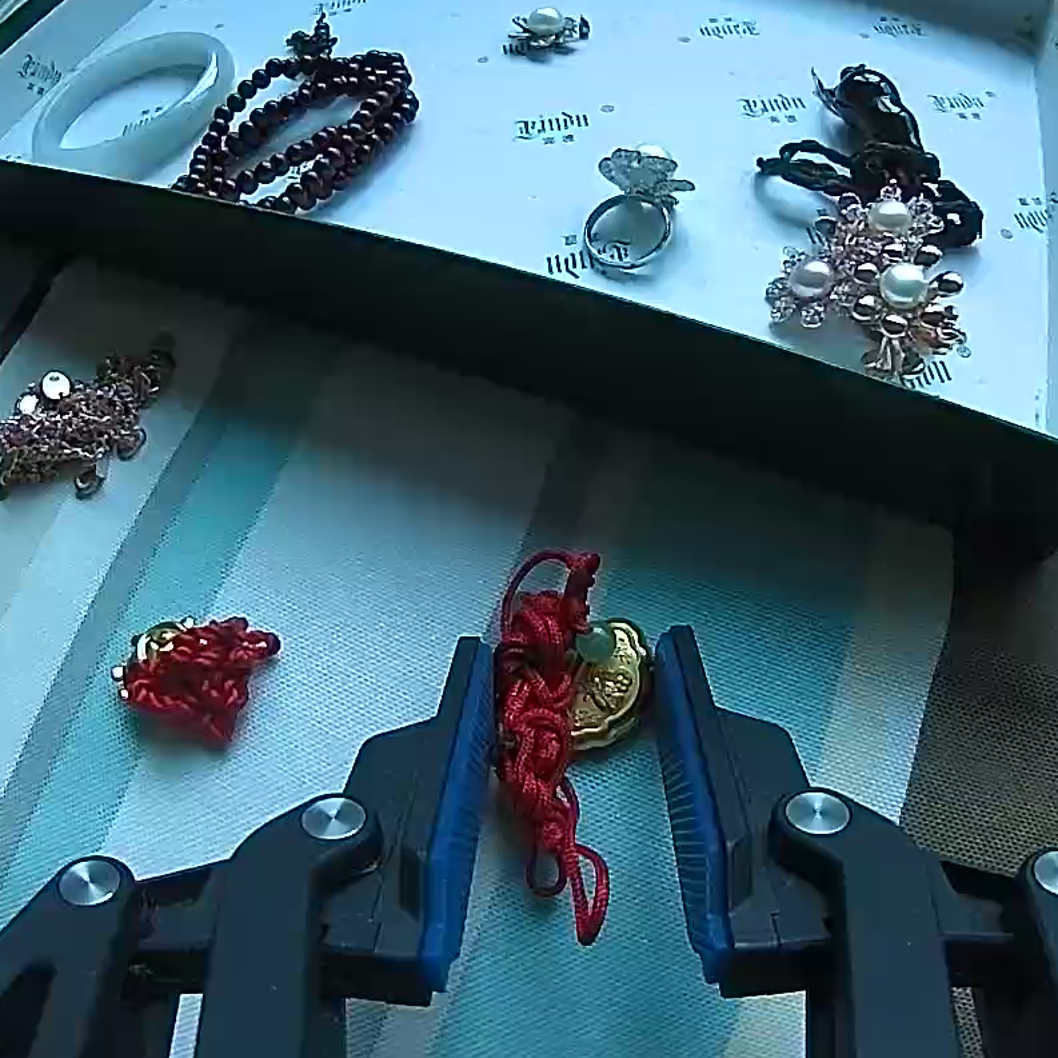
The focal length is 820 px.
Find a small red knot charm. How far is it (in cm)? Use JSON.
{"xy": [183, 670], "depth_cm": 12.0}
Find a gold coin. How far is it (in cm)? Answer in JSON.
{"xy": [606, 687], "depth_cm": 12.4}
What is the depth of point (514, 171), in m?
0.189
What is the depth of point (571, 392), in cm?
15.0
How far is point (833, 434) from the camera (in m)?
0.129
